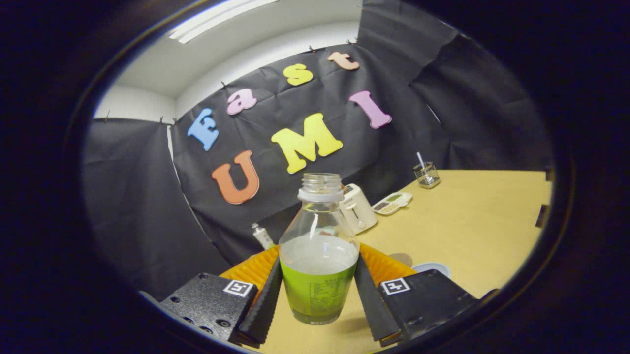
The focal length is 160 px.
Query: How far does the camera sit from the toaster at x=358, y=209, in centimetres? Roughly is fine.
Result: about 51 centimetres
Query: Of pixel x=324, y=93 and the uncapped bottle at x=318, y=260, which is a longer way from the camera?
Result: pixel x=324, y=93
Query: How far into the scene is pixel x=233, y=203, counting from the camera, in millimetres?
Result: about 790 millimetres
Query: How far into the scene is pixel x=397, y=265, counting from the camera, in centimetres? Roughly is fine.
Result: about 9 centimetres
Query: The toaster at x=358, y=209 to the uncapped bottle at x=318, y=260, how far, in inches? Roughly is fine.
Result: about 17 inches
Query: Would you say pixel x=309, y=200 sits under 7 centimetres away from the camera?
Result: no
